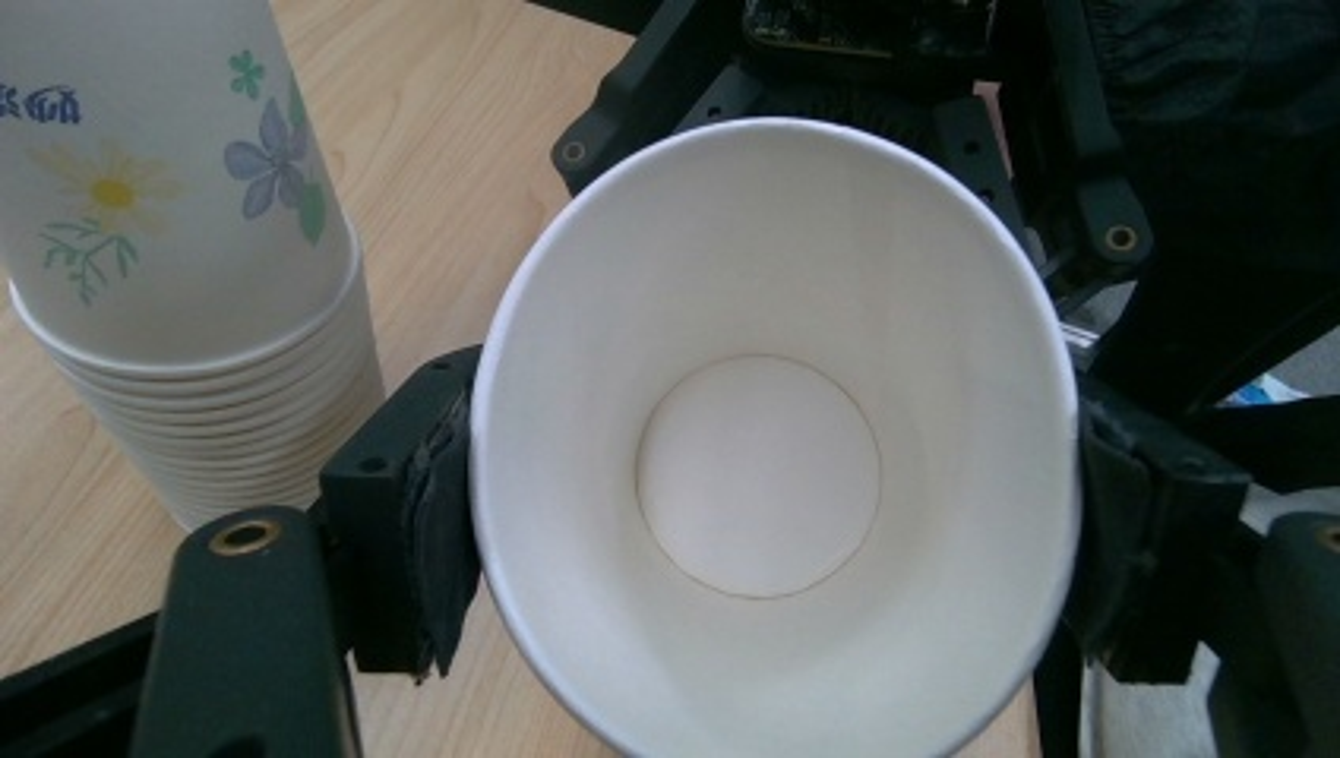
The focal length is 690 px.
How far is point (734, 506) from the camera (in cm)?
13.2
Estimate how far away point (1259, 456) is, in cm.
34.3
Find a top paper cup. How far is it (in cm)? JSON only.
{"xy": [178, 251], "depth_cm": 13.1}
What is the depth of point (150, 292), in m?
0.135
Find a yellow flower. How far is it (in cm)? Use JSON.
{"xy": [118, 184], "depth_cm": 12.0}
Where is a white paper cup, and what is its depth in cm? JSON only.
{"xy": [775, 415], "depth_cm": 13.4}
